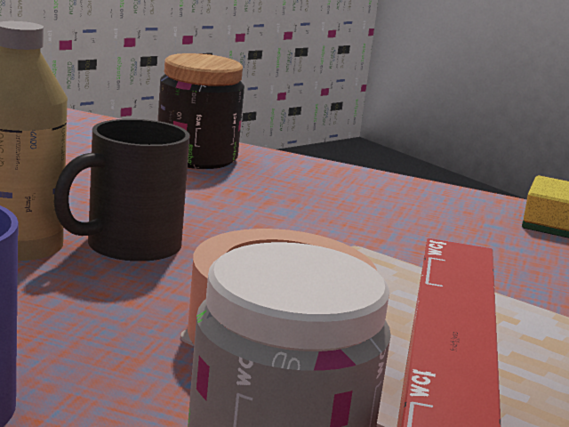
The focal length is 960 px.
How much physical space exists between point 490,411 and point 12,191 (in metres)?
0.397

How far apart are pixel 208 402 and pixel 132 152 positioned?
327 millimetres

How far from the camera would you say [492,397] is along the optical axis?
37.9 centimetres

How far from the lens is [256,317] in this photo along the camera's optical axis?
343mm

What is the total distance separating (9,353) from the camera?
0.475 m

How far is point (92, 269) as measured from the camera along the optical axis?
2.197 ft

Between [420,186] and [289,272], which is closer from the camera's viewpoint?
[289,272]

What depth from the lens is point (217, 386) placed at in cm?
35.8

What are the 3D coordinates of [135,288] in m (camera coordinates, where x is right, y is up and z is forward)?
(-0.100, -0.050, 0.647)

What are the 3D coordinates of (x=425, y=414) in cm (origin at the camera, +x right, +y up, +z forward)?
(5.3, -7.6, 36.1)

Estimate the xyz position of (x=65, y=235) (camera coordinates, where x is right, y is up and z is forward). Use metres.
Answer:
(-0.163, -0.016, 0.721)

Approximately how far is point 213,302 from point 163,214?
333mm

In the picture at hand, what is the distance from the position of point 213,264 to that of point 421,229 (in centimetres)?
46.3

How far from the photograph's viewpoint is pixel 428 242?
53.3cm

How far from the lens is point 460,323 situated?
43.9 centimetres

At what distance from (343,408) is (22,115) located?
0.367 metres

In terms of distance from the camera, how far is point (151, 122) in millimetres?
722

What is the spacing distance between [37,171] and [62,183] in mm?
19

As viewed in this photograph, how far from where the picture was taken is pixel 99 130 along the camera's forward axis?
697 millimetres
